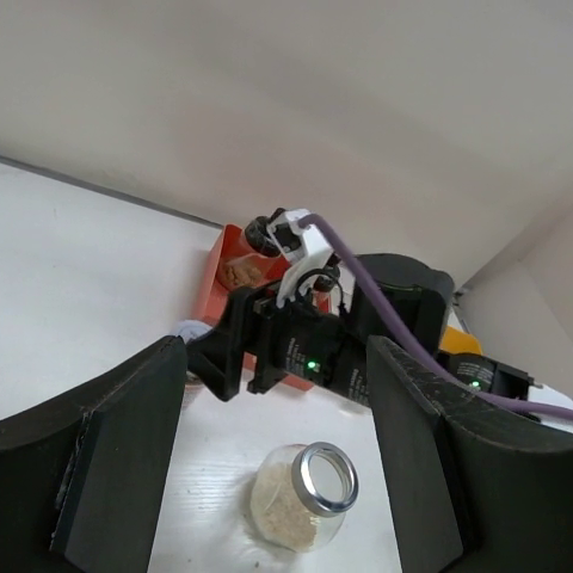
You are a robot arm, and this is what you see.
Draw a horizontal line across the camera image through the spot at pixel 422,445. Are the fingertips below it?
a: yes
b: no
b

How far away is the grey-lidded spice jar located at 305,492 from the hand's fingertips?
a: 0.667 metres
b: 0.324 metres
b

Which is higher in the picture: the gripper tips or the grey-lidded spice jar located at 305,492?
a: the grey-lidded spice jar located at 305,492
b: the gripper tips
b

